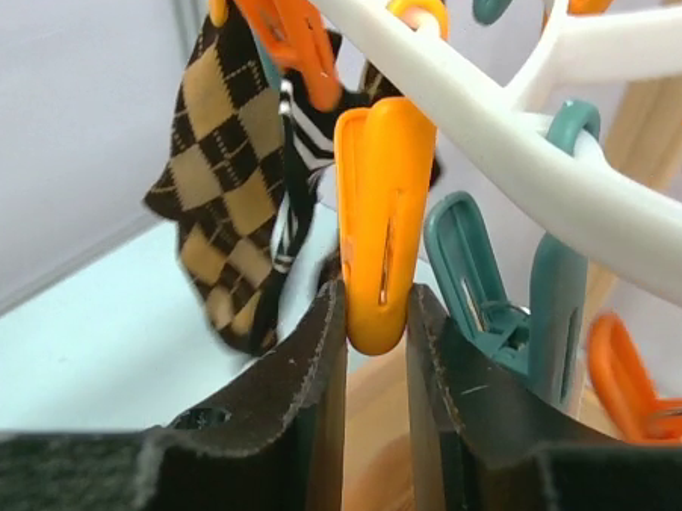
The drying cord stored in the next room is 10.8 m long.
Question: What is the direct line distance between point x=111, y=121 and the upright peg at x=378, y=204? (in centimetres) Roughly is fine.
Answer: Somewhere around 73 cm.

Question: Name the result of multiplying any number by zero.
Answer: Zero

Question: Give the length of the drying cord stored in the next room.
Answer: The drying cord is 10.8 m long.

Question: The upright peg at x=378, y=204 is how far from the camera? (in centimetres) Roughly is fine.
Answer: I'd say 13 cm.

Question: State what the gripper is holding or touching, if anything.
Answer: The gripper has the lower end of an orange plastic clip between its fingers.

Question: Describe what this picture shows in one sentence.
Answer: A dark two-fingered gripper is at an orange plastic clip hanging from a white rack, with teal and other orange clips nearby and a brown and tan checkered cloth behind.

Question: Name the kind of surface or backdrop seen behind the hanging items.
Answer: A pale, plain indoor background

